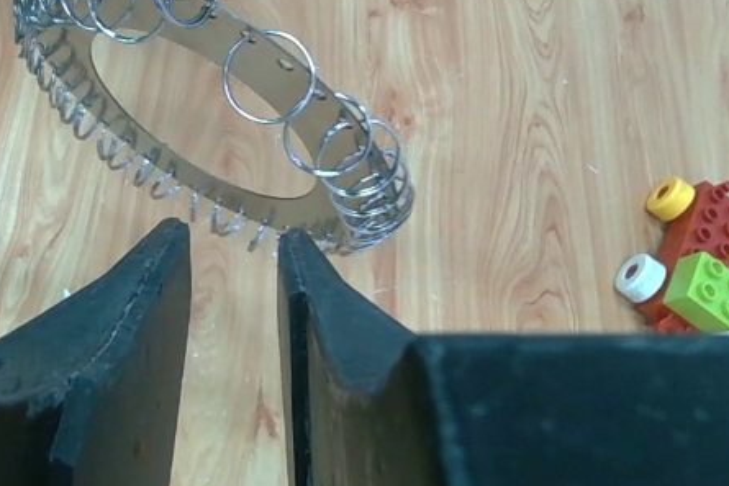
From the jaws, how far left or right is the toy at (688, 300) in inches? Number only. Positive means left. -9.3
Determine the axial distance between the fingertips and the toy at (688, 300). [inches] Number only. 4.0
